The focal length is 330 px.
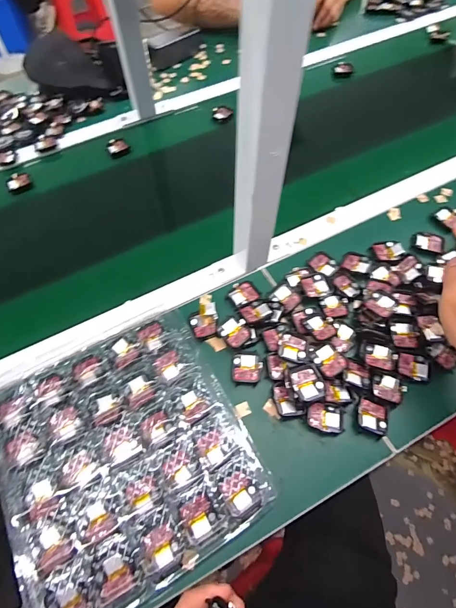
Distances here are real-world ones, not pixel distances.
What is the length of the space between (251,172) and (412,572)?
1.142 metres

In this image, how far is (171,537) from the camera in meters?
0.338

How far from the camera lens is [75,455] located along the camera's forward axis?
14.42 inches

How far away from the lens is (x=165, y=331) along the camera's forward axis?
44.5 cm

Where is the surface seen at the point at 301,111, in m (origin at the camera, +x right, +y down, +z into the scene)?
(0.268, -0.705, 1.238)

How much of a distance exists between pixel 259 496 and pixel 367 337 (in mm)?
242

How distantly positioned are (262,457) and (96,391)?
219mm

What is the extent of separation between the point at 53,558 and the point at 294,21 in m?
0.523

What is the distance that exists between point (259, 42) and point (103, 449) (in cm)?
42.0

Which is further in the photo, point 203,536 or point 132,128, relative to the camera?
point 132,128

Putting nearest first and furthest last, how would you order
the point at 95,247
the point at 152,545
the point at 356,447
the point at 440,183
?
1. the point at 152,545
2. the point at 356,447
3. the point at 440,183
4. the point at 95,247

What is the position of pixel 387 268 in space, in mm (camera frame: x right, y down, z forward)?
(237, -51, 505)

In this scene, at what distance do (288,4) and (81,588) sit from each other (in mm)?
531

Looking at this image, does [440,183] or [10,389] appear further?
[440,183]

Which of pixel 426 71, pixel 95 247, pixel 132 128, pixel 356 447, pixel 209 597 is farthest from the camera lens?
pixel 426 71

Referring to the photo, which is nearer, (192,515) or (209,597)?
(209,597)

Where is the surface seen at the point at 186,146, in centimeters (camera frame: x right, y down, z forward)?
(-10.9, -40.4, 84.9)

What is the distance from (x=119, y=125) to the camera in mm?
693

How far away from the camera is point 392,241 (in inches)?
20.81

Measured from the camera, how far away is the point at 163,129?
29.44 inches

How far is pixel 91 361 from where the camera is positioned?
0.420 metres

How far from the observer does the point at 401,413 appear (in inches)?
16.21

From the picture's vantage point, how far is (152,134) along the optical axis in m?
0.745
